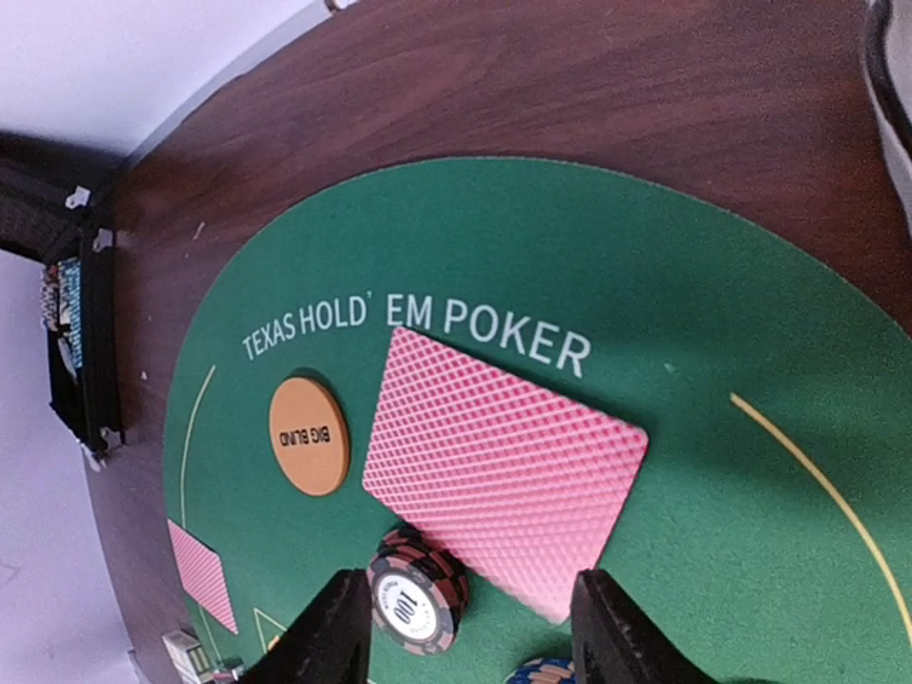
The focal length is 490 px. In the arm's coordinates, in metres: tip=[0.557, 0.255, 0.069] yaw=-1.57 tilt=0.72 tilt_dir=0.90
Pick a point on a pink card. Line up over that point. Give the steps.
Pink card: pixel (508, 470)
Going straight down, the gripper lands at: (559, 530)
Error right in the image ≈ -0.016 m
Error up in the image ≈ 0.016 m
Image right, in the arm's axes = (cos(yaw), sin(yaw)) = (cos(-1.57), sin(-1.57)) = (0.001, -1.000)
Image up, in the arm's axes = (-sin(yaw), cos(yaw)) = (1.000, 0.001)
Move = error right × image right + error up × image up = -0.016 × (0.001, -1.000) + 0.016 × (1.000, 0.001) = (0.016, 0.016) m
Target = tip + move = (0.557, 0.255) + (0.016, 0.016) = (0.573, 0.271) m
Distance to move = √(0.016² + 0.016²) = 0.023 m
Lined up before the move (within 0.02 m)? 0.023 ≥ 0.02, so no
